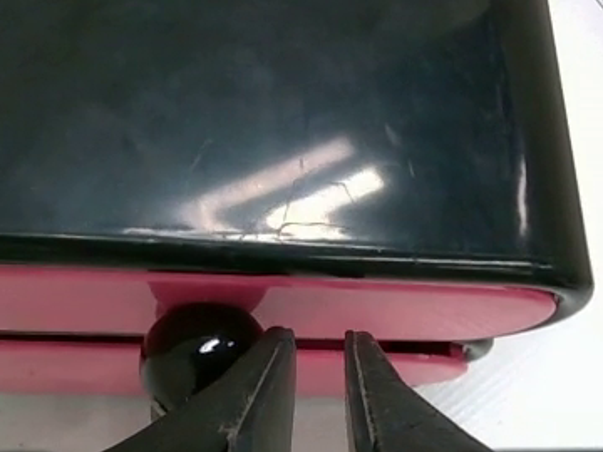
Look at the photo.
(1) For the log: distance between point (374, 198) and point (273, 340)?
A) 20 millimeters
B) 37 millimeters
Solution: B) 37 millimeters
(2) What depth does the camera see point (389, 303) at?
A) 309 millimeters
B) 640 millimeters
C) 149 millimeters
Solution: C) 149 millimeters
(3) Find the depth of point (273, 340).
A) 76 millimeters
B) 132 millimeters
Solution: B) 132 millimeters
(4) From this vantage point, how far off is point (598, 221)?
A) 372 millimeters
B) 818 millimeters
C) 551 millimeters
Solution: A) 372 millimeters
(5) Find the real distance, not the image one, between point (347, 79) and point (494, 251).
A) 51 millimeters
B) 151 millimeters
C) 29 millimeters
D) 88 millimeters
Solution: A) 51 millimeters
